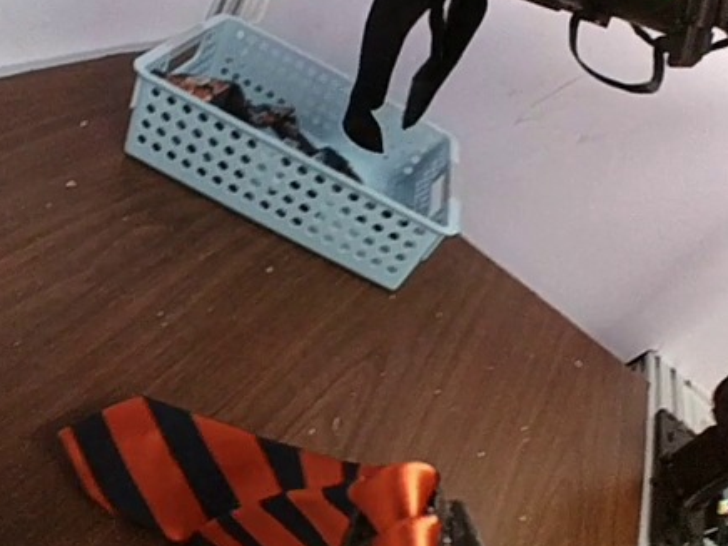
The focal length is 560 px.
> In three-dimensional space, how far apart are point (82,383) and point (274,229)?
Somewhere around 22.0 cm.
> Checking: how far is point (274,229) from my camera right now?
Estimated at 46.8 cm.
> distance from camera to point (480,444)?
Depth: 40.8 cm.
